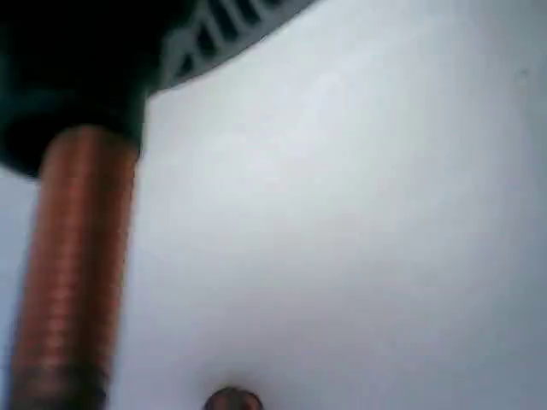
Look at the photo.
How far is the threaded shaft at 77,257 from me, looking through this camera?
Somewhere near 3.1 inches.
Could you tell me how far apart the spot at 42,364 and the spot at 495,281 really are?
About 12.8 inches.
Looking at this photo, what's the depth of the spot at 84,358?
The depth is 3.0 inches.
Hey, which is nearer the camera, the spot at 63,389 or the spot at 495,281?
The spot at 63,389 is nearer the lens.
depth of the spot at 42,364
Approximately 3.0 inches.
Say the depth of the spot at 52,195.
Looks like 3.2 inches.
